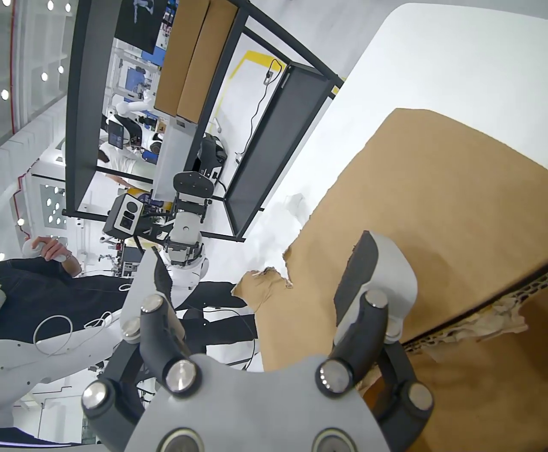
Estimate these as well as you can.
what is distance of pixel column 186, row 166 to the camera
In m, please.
0.665 meters
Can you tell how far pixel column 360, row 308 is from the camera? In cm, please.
7.1 centimeters
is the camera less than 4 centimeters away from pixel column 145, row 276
no
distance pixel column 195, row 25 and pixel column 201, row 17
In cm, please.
2.0 centimeters
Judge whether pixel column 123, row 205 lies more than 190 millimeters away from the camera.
yes
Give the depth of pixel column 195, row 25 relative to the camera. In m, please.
0.452 meters
